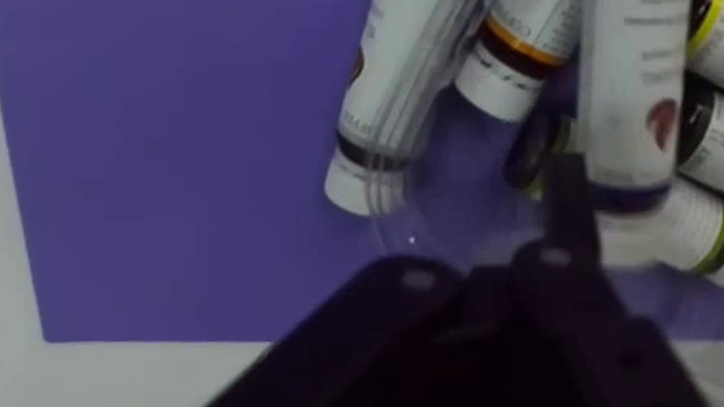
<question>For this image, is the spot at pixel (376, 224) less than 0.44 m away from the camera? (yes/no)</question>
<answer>Yes.</answer>
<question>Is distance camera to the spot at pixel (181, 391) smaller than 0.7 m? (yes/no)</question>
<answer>Yes.</answer>
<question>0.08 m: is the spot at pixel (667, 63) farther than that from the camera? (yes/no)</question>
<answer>Yes.</answer>
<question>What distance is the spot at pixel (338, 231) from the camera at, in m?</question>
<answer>0.277 m.</answer>
